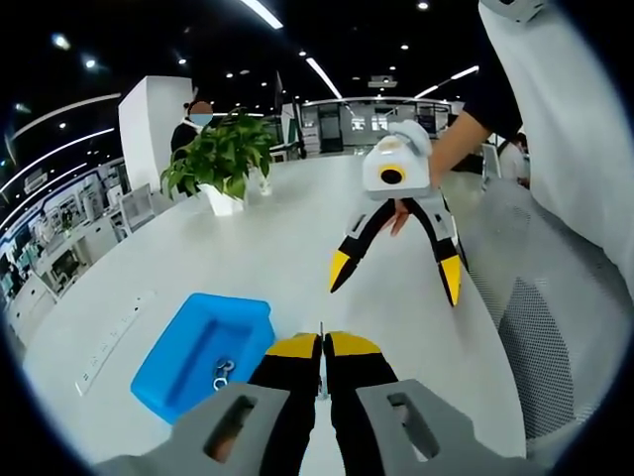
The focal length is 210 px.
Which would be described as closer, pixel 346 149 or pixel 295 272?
pixel 295 272

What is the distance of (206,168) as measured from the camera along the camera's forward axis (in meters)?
0.51

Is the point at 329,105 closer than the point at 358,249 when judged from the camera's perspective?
No

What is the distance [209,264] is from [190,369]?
251mm

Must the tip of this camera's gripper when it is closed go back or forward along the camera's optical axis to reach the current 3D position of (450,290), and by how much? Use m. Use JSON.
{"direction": "forward", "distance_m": 0.054}

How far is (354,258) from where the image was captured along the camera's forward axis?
247 mm

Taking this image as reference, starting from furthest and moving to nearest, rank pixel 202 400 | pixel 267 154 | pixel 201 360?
pixel 267 154
pixel 201 360
pixel 202 400

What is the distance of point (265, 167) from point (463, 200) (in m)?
3.22

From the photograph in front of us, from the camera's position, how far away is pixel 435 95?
4320 millimetres

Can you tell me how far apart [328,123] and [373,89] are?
171.1 cm

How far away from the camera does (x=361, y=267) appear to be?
1.116 feet

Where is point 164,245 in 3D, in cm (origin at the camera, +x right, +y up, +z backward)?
(-48.1, -1.9, -51.2)

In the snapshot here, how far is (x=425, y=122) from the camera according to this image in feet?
16.02

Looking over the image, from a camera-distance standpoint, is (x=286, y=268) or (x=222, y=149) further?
(x=222, y=149)

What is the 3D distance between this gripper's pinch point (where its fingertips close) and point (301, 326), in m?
0.14

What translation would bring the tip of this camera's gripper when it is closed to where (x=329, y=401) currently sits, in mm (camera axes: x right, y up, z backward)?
(4, -96, -40)

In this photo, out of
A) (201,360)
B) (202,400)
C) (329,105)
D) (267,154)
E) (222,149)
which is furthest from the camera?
(329,105)

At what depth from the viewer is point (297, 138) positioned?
1.81 meters

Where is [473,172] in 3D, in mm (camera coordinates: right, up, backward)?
(3746, 1657, -3973)

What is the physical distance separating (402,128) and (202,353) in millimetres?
359

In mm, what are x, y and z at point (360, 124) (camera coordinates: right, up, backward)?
(1119, 3306, -5319)

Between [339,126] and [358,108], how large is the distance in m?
0.79

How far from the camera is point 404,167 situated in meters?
0.19

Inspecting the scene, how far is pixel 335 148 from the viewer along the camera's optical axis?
570.4 cm

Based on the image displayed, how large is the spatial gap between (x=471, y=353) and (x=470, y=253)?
21.4 centimetres

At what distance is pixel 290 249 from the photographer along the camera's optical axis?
16.35 inches

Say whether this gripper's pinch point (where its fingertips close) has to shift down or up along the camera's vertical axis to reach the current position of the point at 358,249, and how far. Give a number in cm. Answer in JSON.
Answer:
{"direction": "up", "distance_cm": 4.6}
